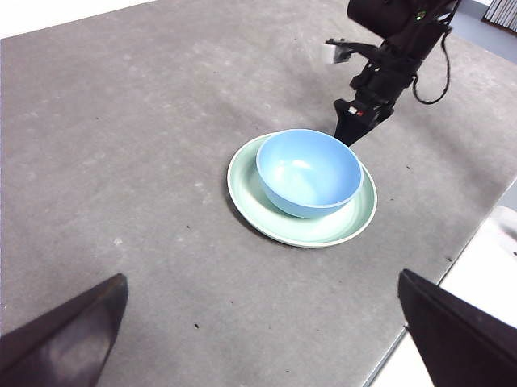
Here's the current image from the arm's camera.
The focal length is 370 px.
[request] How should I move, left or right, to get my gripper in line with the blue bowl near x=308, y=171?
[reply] right
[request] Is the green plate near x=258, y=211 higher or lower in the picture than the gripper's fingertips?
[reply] higher
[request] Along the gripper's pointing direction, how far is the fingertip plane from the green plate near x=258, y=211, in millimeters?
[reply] 326
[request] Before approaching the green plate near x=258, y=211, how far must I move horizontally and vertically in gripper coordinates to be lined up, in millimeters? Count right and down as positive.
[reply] [-8, 114]
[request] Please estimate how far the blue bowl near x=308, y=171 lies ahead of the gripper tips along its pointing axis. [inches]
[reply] 15.7
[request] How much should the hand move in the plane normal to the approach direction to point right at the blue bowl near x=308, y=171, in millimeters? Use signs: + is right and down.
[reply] [63, 82]
